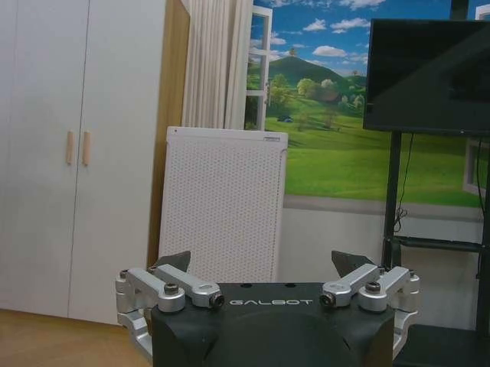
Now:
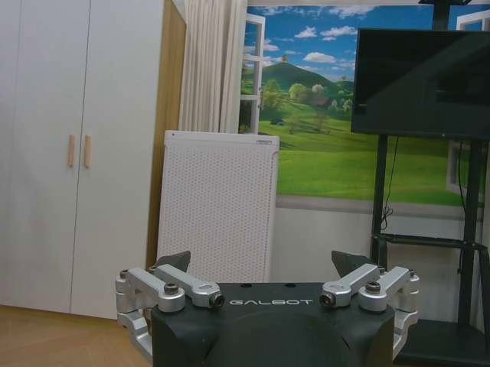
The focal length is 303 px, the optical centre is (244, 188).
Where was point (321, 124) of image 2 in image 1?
[330, 121]
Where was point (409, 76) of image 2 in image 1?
[426, 70]
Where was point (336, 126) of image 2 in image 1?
[346, 123]
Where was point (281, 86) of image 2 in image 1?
[289, 81]
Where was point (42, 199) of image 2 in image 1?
[40, 199]
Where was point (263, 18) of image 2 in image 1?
[270, 10]
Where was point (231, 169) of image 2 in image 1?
[237, 167]
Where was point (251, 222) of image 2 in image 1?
[258, 224]
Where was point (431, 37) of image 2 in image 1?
[449, 27]
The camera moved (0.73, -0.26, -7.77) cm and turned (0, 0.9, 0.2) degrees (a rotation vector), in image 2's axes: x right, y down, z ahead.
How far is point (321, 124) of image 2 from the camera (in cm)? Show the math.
In image 1: (330, 121)
Lens distortion: small
Without the rotation = (330, 121) rotated by (0, -0.9, -0.2) degrees = (325, 121)
Disparity in x = 325 − 321 = 4 px, too small to triangulate
Depth ≈ 188.4 cm
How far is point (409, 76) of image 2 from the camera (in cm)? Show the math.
In image 1: (426, 70)
Lens distortion: small
Without the rotation = (426, 70) rotated by (0, -0.9, -0.2) degrees = (419, 70)
Disparity in x = 419 − 409 = 10 px
Pixels from centre = 419 − 244 = 175 px
Depth = (focal length × move right − pixels from centre × move ahead) / disparity = (303 × 0.73 − 175 × (-7.77)) / 10 = (221.19 − (-1359.75)) / 10 = 1580.94 / 10 = 158.1 cm
